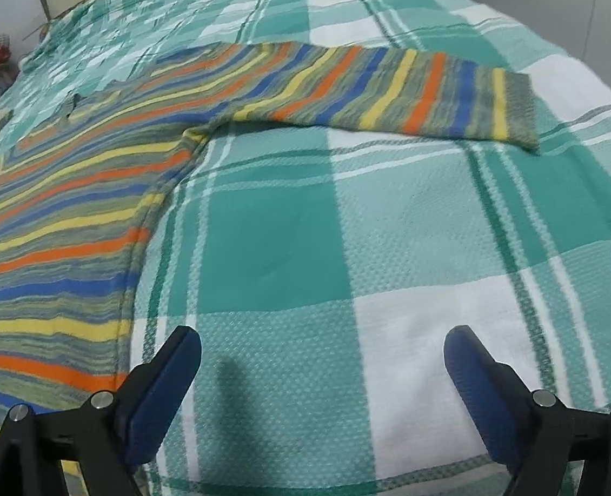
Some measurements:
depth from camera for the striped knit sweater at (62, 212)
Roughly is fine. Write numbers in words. Two hundred ten millimetres
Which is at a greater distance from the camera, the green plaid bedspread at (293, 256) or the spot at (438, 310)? The green plaid bedspread at (293, 256)
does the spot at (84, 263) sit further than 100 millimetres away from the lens Yes
